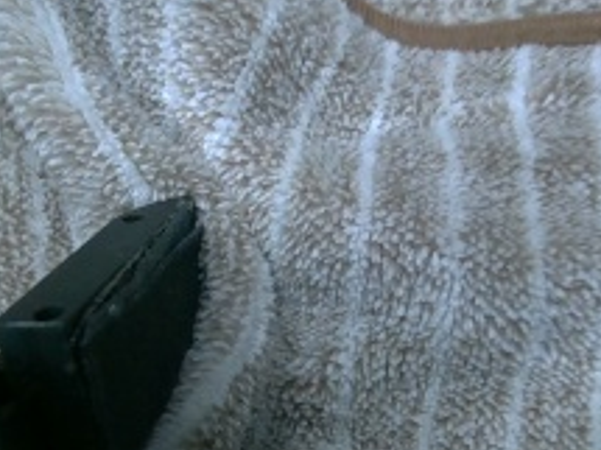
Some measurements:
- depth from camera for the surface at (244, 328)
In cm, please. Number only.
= 9.5
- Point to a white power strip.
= Not in the image
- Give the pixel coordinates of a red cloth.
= Can't see any red cloth
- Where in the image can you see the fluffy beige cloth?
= (431, 280)
